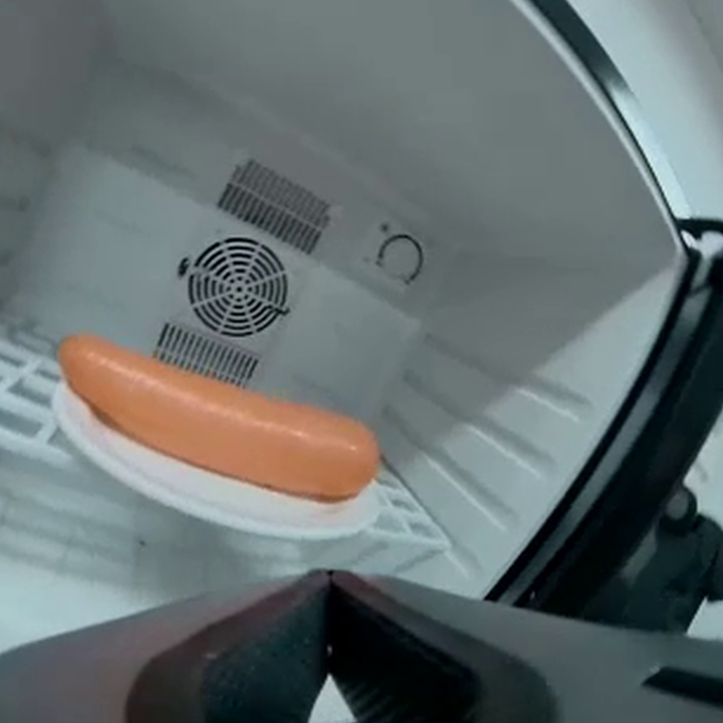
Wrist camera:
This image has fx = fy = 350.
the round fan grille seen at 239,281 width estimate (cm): 8.0
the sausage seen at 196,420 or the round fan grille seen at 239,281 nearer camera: sausage
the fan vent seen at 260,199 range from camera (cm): 26.5
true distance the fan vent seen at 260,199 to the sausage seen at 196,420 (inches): 8.0
